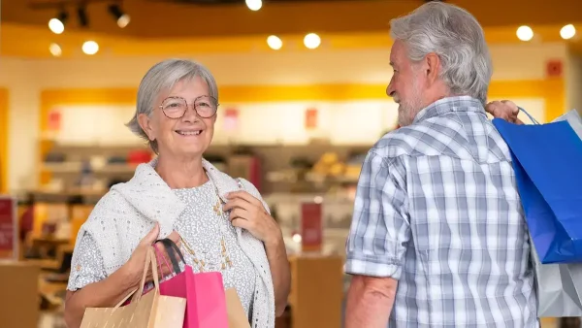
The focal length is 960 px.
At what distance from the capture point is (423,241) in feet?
7.53

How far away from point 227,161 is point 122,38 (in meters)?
2.94

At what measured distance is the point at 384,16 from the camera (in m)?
10.5

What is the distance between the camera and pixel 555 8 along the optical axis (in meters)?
9.98

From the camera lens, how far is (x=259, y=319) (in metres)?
2.67

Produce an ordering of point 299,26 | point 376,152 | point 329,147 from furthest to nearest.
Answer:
point 329,147 > point 299,26 > point 376,152

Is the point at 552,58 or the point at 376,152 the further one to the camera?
the point at 552,58

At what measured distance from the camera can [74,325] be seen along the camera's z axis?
2.62 metres

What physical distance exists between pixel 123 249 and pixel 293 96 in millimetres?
10421

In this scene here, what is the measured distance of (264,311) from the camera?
8.77ft

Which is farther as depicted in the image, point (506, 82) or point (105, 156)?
point (105, 156)

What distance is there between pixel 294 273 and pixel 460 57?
5.14m

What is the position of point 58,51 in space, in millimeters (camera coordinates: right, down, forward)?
(-2953, -1424, 12227)

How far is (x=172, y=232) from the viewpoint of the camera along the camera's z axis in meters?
2.55

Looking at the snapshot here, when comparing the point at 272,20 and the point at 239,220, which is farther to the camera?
the point at 272,20

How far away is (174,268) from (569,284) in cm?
99

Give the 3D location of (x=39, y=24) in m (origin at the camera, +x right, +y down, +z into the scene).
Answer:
(-2.68, -1.48, 10.23)

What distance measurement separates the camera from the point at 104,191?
533 inches

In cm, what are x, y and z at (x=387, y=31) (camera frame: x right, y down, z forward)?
(106, -145, 1056)

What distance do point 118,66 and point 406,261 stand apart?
39.0 feet

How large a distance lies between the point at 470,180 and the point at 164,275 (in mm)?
830

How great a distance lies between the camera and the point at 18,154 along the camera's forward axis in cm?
1431

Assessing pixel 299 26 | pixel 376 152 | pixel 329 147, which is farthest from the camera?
pixel 329 147
